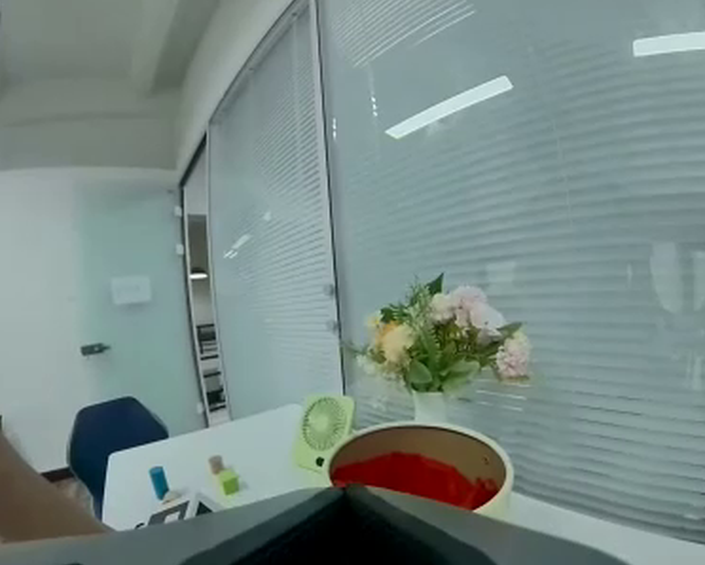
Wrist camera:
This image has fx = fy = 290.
Depth to pixel (99,237), please. I need it in cm. Number only.

174.7

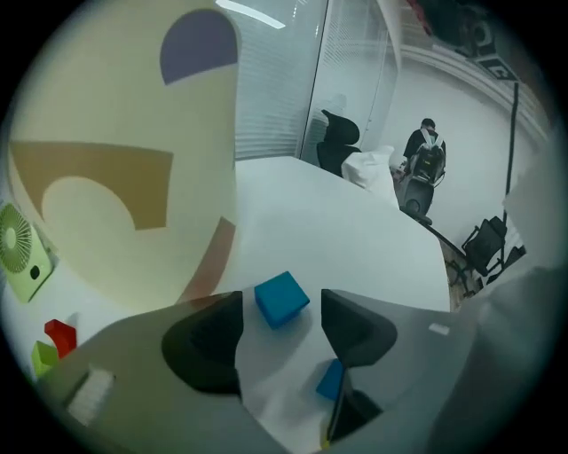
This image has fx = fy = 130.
Depth to pixel (341,138), please. I need it in cm. Number only.

60.2

